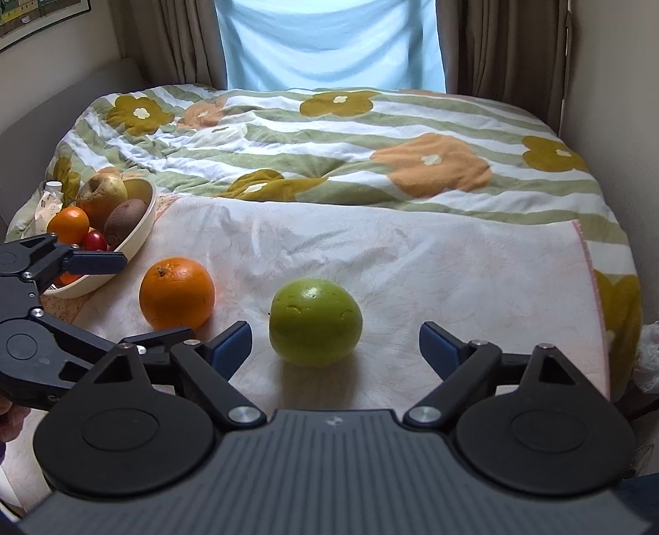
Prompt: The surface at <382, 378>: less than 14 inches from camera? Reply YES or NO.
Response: YES

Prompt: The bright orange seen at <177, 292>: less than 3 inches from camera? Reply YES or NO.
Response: NO

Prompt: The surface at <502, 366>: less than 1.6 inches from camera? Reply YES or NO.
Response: NO

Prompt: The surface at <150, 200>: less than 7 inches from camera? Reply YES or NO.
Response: NO

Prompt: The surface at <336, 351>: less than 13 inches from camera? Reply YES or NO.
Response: YES

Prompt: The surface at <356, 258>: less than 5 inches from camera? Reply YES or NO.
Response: NO

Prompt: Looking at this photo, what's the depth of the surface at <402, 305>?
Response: Maybe 8.3 inches.

